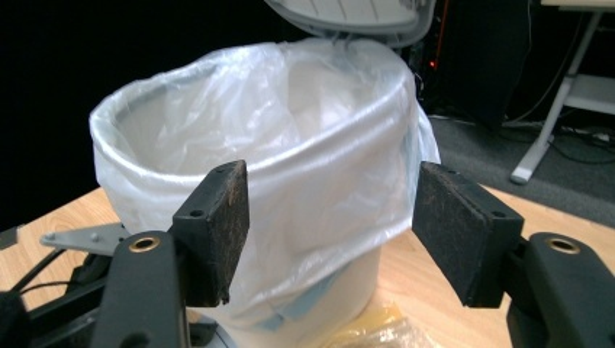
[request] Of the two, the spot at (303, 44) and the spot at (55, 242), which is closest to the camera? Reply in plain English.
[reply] Of the spot at (303, 44) and the spot at (55, 242), the lower depth value goes to the spot at (55, 242).
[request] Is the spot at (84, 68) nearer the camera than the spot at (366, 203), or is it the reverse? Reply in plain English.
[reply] Between the spot at (84, 68) and the spot at (366, 203), the one that comes first in depth is the spot at (366, 203).
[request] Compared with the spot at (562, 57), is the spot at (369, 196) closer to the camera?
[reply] Yes.
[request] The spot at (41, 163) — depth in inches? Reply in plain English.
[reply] Relative to the camera, the spot at (41, 163) sits at a depth of 39.7 inches.
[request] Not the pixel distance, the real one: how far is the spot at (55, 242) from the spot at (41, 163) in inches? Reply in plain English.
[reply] The vector from the spot at (55, 242) to the spot at (41, 163) has a length of 40.8 inches.
